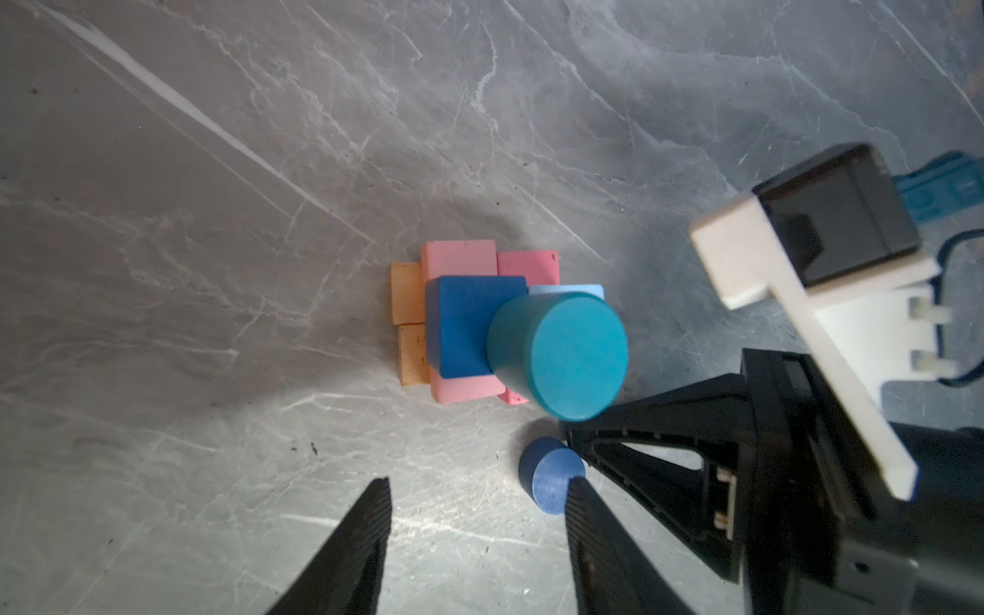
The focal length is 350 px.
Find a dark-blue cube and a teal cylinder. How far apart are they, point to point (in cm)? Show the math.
Dark-blue cube: pixel (466, 300), depth ≈ 10.7 cm
Teal cylinder: pixel (558, 342), depth ≈ 8.3 cm
Difference across the image ≈ 2.5 cm
Depth difference = 10.7 - 8.3 = 2.4 cm
Distance = √(difference across the image² + depth difference²) = √(2.5² + 2.4²) = 3.5 cm
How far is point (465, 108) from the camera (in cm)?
17.1
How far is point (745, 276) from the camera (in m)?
0.108
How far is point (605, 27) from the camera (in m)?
0.197
